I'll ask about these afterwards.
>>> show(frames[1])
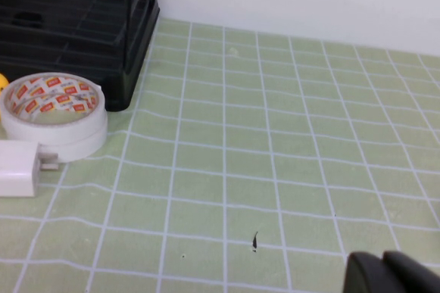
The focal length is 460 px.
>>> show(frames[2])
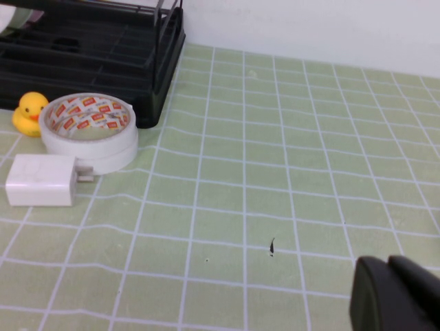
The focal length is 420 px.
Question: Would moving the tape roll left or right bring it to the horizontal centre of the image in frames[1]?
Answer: Right

